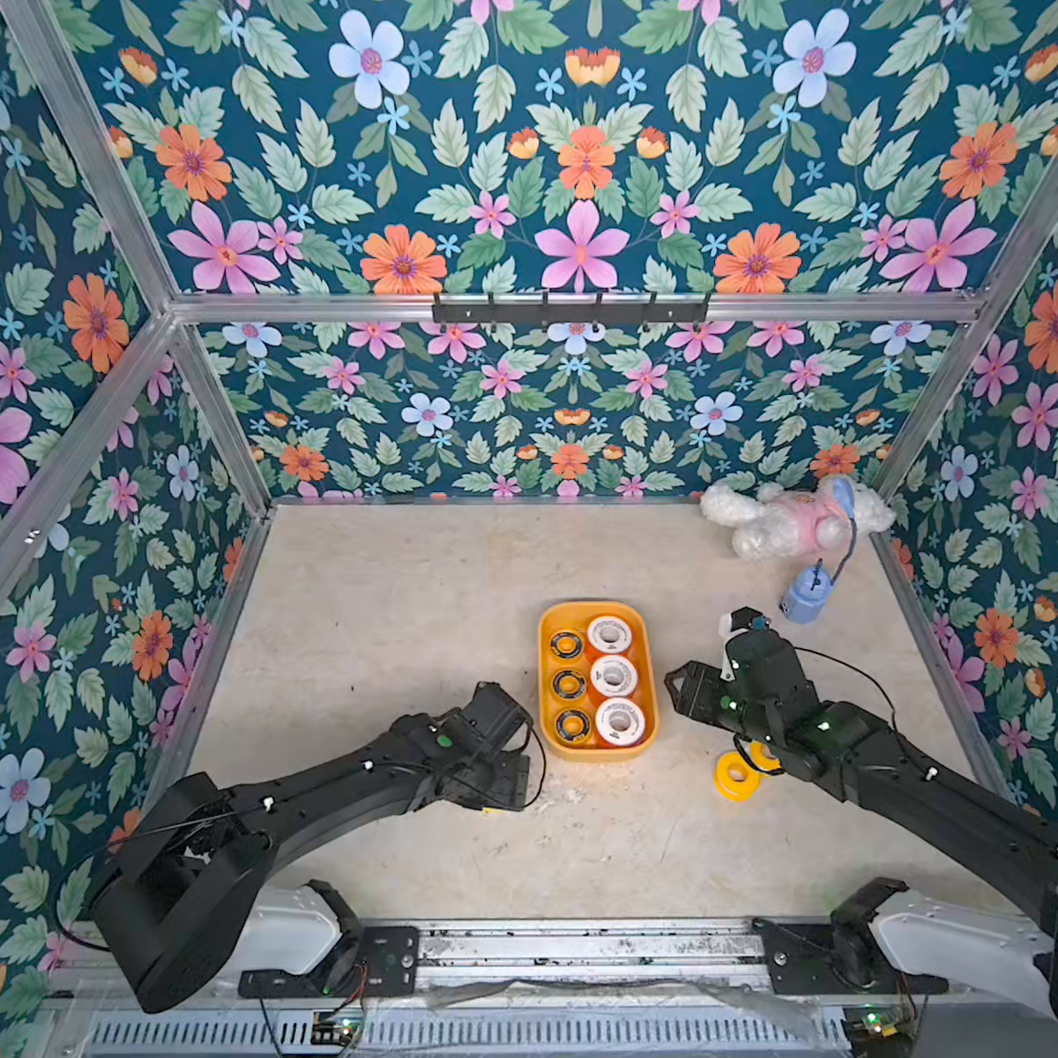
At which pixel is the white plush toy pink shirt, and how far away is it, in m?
(768, 522), 1.057 m
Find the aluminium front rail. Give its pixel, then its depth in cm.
(461, 962), 76.6 cm
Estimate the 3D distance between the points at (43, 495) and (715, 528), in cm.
97.2
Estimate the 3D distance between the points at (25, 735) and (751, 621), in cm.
83.9
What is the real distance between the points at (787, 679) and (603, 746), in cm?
32.3
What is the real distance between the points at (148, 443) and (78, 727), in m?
0.400
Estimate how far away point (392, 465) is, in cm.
119.9
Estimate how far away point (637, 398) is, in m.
1.097
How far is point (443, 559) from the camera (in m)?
1.139
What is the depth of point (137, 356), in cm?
86.3
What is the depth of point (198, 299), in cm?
94.9
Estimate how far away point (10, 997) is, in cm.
69.4
